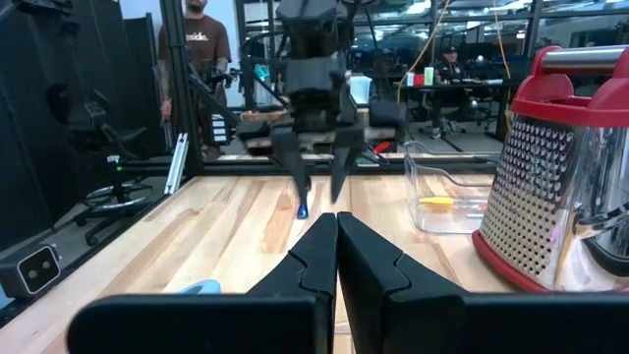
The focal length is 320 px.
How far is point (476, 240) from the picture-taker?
42.0 centimetres

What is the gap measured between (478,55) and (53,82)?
4.107m

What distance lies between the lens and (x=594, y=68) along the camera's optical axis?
0.308 m

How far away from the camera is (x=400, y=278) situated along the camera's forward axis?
0.204 ft

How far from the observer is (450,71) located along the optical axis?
3659mm

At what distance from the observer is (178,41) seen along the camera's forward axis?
2.278ft

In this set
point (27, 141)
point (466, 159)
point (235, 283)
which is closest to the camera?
point (235, 283)

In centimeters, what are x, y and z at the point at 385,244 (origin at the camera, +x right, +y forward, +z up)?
(1.8, 7.9, -1.6)

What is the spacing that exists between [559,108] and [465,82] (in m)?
3.666

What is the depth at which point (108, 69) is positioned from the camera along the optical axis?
9.749ft

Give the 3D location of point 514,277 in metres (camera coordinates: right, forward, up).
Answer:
(0.221, 0.349, -0.110)

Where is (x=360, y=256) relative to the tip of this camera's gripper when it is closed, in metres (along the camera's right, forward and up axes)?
(0.000, -0.035, 0.000)

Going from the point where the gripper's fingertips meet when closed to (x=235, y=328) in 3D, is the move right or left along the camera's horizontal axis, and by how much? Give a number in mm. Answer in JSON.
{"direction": "left", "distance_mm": 19}

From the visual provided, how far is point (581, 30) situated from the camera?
3.526 m

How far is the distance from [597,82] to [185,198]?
67.5 centimetres

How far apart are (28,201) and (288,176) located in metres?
2.388

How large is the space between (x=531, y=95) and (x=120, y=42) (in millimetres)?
3740

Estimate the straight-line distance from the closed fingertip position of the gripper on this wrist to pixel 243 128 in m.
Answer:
0.273

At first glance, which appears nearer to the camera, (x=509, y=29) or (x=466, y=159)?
(x=466, y=159)

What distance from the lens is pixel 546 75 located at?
354mm

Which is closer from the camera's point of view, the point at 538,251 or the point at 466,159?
the point at 538,251

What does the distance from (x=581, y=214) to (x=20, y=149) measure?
114.58 inches

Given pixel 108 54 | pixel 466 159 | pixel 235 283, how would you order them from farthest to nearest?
pixel 108 54, pixel 466 159, pixel 235 283

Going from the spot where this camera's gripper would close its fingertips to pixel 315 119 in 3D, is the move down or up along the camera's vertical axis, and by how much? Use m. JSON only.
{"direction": "up", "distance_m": 0.083}

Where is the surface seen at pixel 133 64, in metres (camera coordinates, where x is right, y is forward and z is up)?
(-1.900, 3.320, 1.187)

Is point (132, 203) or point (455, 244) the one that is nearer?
point (455, 244)

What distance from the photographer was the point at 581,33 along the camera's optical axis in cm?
352.7
